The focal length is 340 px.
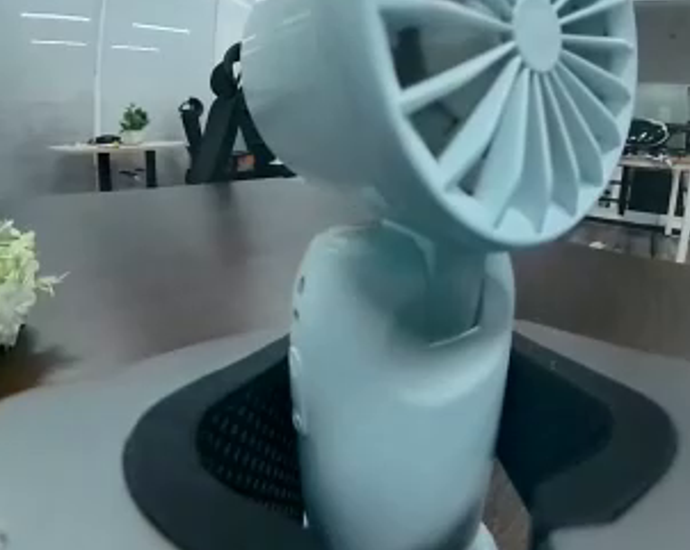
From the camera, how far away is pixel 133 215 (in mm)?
479

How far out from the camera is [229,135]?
0.907 meters

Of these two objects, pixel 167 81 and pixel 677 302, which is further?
pixel 167 81

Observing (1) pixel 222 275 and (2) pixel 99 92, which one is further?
(2) pixel 99 92

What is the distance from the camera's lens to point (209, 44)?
2.724 meters

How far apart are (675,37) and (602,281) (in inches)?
240.56

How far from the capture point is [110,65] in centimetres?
228.0

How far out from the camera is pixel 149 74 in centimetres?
251.1

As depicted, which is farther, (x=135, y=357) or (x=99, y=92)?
(x=99, y=92)

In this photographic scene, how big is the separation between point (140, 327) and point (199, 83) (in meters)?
3.373

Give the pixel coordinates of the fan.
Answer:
(448, 39)

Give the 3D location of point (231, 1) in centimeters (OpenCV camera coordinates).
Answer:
(-124.8, -259.2, 266.7)

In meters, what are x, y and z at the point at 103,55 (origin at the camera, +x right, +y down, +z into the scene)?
(-2.077, -1.607, 2.211)

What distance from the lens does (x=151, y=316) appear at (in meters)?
0.248

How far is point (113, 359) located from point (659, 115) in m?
6.451

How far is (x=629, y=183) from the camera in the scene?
2550mm

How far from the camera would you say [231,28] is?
278.8 cm

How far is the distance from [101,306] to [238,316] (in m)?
0.107
